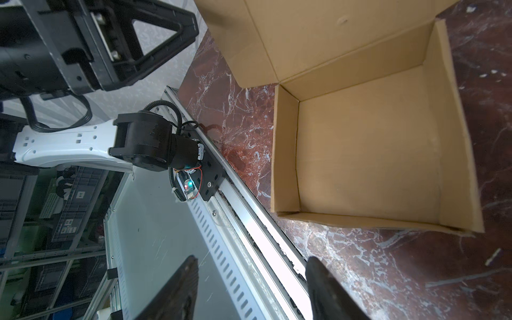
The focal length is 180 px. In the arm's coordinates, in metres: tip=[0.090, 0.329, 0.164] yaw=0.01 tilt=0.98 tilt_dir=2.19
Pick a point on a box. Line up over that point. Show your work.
Box: pixel (374, 164)
Spot straight below the gripper: (334, 238)
Gap right in the image ~ 0.050 m
Gap up in the image ~ 0.072 m
Image right, in the arm's axes = (cos(yaw), sin(yaw)) = (cos(0.01), sin(0.01)) = (1.000, 0.010)
Image up, in the arm's axes = (-sin(yaw), cos(yaw)) = (-0.010, 1.000)
Move = gap right * image right + gap up * image up = 0.050 * (1.000, 0.010) + 0.072 * (-0.010, 1.000) = (0.049, 0.072) m
New position = tip + move = (0.090, 0.329) + (0.049, 0.072) = (0.139, 0.401) m
Length of the move = sqrt(0.049**2 + 0.072**2) = 0.087 m
Lined up before moving (within 0.02 m)? 0.087 >= 0.02, so no
